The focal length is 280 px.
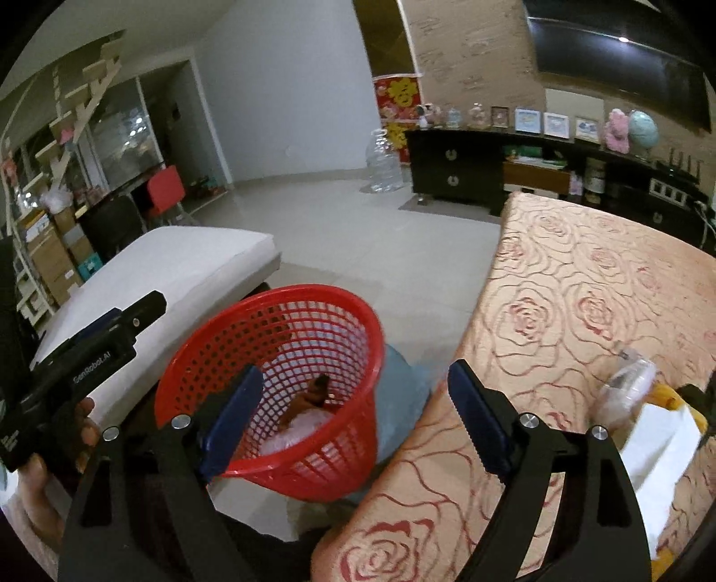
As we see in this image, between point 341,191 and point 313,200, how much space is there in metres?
0.22

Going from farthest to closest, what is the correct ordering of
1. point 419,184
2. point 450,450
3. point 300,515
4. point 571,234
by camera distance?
point 419,184 → point 300,515 → point 571,234 → point 450,450

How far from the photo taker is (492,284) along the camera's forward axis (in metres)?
0.31

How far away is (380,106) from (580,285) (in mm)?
1844

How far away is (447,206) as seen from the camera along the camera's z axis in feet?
4.68

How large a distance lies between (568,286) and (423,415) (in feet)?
0.82

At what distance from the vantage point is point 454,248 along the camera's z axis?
1.10 metres

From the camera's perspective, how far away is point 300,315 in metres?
0.30

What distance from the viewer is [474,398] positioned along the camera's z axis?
0.280 feet

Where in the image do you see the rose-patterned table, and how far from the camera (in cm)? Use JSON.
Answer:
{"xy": [581, 290], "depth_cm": 26.5}

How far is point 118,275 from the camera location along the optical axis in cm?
56.0

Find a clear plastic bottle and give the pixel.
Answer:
(627, 385)

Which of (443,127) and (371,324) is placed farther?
(443,127)

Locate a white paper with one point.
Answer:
(662, 447)

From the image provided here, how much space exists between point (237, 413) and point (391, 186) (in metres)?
1.87

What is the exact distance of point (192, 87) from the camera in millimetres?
2349

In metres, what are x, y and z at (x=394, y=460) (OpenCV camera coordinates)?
(0.030, 0.129, 0.186)

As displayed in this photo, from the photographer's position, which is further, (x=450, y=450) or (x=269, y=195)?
(x=269, y=195)

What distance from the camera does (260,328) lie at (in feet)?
0.99

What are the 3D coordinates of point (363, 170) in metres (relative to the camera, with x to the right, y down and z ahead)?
(0.061, -0.996, 2.067)
